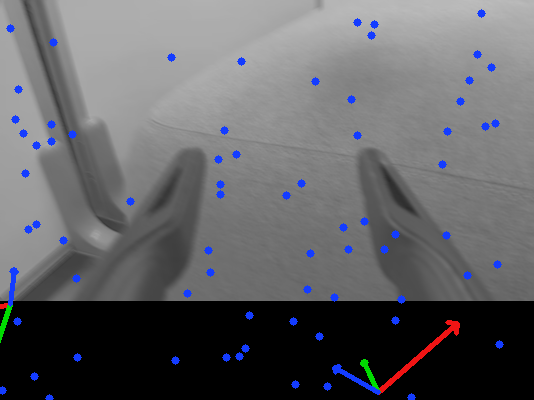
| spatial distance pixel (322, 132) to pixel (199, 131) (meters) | 0.115 |
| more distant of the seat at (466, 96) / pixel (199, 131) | pixel (199, 131) |
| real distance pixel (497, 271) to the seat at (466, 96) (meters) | 0.135 |
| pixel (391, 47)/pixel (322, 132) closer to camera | pixel (322, 132) |
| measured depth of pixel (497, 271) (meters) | 0.250 |
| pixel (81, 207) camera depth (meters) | 0.662 |
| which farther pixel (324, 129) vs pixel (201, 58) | pixel (201, 58) |
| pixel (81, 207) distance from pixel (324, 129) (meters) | 0.496 |
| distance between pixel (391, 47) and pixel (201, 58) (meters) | 0.570 |
